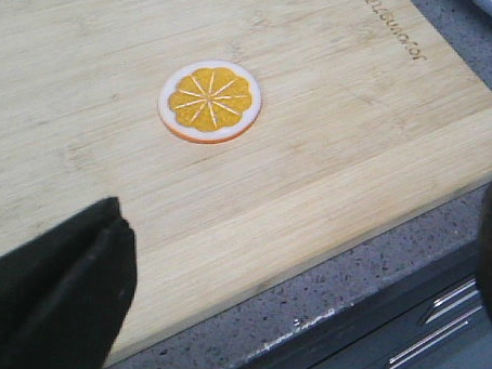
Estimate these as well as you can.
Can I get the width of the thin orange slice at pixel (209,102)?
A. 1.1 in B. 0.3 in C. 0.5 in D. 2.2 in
D.
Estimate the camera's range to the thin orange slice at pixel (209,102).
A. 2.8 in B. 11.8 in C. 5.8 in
B.
